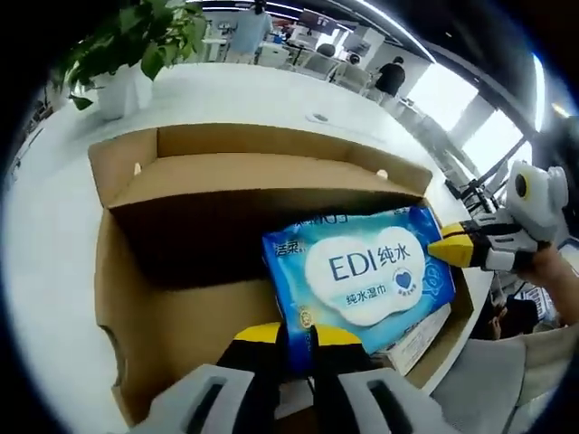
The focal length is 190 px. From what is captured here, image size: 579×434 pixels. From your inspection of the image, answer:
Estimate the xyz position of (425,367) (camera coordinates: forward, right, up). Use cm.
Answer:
(9.7, 10.0, -10.3)

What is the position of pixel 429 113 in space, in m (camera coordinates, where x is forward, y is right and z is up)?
(2.967, 3.062, 2.866)

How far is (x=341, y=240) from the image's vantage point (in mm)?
143

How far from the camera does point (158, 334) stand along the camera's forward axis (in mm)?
101

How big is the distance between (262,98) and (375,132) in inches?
14.28

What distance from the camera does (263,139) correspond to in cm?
22.2

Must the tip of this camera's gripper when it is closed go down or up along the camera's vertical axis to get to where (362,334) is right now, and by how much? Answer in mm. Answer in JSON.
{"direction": "down", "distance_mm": 18}

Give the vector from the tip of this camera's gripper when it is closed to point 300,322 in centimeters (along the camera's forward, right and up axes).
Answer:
(-1.1, 0.4, -0.5)

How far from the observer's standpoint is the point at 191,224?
0.336 ft

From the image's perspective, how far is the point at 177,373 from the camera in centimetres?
9.6

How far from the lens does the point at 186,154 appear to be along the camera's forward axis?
18.6 centimetres

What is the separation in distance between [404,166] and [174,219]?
10.33 inches

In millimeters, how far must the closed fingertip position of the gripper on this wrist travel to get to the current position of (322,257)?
42

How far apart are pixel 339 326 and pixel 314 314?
0.02m

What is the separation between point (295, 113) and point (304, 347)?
44.5 centimetres

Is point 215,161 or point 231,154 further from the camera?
point 231,154

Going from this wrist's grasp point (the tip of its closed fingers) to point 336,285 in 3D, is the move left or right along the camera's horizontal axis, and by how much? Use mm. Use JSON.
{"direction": "right", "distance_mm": 29}

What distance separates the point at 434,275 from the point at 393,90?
3491 millimetres

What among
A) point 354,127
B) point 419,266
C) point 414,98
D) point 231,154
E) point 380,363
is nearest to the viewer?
point 380,363

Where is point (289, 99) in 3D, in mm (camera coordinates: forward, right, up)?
(415, -25, 364)

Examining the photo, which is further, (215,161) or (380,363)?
(215,161)

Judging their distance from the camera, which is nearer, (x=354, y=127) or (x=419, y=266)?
(x=419, y=266)

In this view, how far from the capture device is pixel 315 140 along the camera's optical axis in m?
0.25

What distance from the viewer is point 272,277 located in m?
0.12

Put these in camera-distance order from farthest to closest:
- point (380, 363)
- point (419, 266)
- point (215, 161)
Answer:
point (215, 161) > point (419, 266) > point (380, 363)

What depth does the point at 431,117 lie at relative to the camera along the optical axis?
2.92m

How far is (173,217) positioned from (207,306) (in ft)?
0.27
